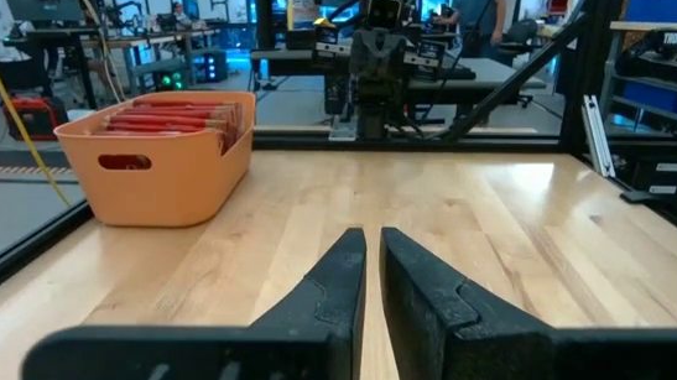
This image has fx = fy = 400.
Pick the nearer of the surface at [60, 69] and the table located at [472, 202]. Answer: table located at [472, 202]
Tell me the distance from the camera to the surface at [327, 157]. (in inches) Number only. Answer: 28.3
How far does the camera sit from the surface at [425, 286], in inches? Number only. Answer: 2.8
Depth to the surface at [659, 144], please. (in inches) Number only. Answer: 27.8
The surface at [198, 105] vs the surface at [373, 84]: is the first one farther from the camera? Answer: nope
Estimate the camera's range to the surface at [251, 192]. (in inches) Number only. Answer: 22.9
